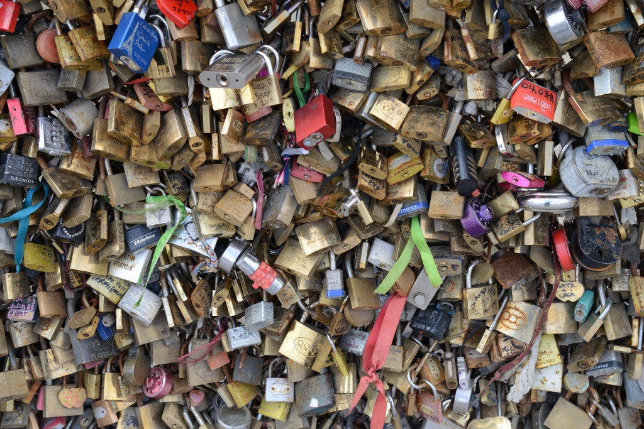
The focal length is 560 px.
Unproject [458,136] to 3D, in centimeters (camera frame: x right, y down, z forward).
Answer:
(48, -27, 198)

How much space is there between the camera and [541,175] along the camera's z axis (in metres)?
2.00

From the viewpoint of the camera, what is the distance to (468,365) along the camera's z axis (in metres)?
2.27

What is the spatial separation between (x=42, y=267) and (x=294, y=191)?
3.35 feet

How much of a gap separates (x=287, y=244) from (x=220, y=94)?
24.8 inches

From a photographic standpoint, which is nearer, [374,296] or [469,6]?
[469,6]

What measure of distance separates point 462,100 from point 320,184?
0.58 metres

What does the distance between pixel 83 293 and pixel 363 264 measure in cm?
113

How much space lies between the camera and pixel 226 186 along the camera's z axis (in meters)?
2.07

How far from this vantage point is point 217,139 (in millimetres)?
1979

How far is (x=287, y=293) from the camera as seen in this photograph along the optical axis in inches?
86.0

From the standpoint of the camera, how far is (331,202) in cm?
206

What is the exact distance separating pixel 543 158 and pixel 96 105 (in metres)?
1.60

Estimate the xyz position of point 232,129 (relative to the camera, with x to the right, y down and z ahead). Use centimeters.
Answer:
(-31, -29, 193)

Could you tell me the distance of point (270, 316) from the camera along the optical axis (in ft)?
7.07

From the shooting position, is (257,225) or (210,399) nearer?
(257,225)

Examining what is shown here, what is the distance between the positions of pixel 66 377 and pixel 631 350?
229cm

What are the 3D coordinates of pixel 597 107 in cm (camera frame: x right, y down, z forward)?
(90, -35, 185)

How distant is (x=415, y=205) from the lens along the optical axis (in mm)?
2049

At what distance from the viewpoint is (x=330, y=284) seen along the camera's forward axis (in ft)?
6.97
